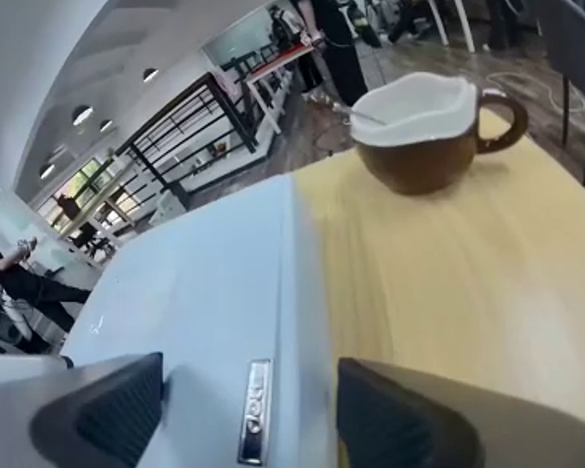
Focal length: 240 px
Compute the depth of the surface at <181, 192> in camera coordinates. Answer in a sentence. Answer: The camera is separated from the surface at <181, 192> by 2.52 m.
Quick one: depth of the surface at <438, 126>? Answer in a sentence. Answer: In this image, the depth of the surface at <438, 126> is roughly 0.13 m.
For this image, determine the depth of the surface at <368, 155>. Answer in a sentence. Answer: In this image, the depth of the surface at <368, 155> is roughly 0.17 m.
Measured from the camera, is the surface at <318, 123> farther than the surface at <349, 47>? Answer: yes
Tell me how far into the scene the surface at <226, 171> sits, measured from the camera. Answer in a sentence. Answer: The distance from the camera to the surface at <226, 171> comes out to 2.57 m.
depth from camera for the surface at <50, 80>
Answer in a sentence. Answer: The camera sees the surface at <50, 80> at a depth of 1.63 m.
In three-dimensional space, how far apart are the surface at <438, 126> and the surface at <226, 171>? Answer in a sentence. Answer: A straight line from the surface at <438, 126> to the surface at <226, 171> would be 2.65 m long.
Can you measure the surface at <181, 192> to the surface at <349, 47>? Answer in a sentence. Answer: Between the surface at <181, 192> and the surface at <349, 47>, the distance is 2.18 m.
